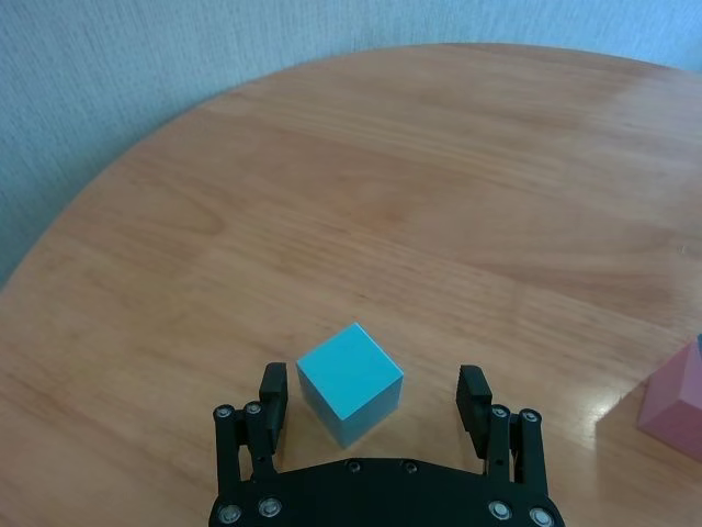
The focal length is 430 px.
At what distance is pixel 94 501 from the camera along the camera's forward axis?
160mm

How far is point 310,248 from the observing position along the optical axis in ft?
0.797

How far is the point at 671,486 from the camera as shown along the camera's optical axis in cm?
16.1

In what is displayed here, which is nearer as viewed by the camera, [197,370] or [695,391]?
[695,391]

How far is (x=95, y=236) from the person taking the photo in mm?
252

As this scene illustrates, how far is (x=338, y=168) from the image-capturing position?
11.46 inches

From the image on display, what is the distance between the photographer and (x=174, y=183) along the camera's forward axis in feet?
0.927

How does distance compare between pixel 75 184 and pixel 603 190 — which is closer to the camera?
pixel 603 190

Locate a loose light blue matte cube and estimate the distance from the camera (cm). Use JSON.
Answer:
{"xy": [351, 382], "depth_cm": 15.8}

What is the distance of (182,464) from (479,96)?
0.333 metres

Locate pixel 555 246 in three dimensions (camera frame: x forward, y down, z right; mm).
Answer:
(242, -12, 118)

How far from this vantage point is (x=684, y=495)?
159 mm

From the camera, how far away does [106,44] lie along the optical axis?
0.294 metres

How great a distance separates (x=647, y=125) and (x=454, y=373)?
0.268 metres

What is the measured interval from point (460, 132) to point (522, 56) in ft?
0.484

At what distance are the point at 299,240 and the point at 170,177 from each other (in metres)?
0.109

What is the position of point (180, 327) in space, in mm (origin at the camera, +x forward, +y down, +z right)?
(210, 29, -81)

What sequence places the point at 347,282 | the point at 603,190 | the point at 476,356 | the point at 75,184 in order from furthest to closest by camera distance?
the point at 75,184, the point at 603,190, the point at 347,282, the point at 476,356
